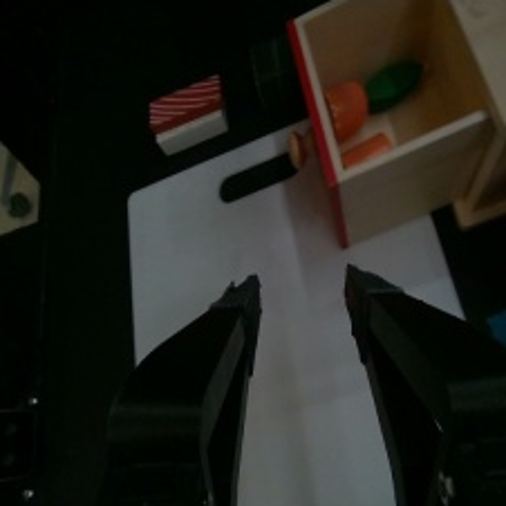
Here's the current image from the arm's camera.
If you measured the small red-and-white block seen at (189, 110) with a tape, what would you get along its longest side?
Answer:
Based on the photo, the length of the small red-and-white block seen at (189, 110) is estimated at 0.077 metres.
Nearer to camera: the white sheet seen at (267, 386), or the small red-and-white block seen at (189, 110)?
Answer:
Weighing the white sheet seen at (267, 386) against the small red-and-white block seen at (189, 110) for camera distance, the nearer is the white sheet.
Please give distance of the white sheet seen at (267, 386) from the small red-and-white block seen at (189, 110).
Answer:
The actual distance between the white sheet seen at (267, 386) and the small red-and-white block seen at (189, 110) is close to 0.213 metres.
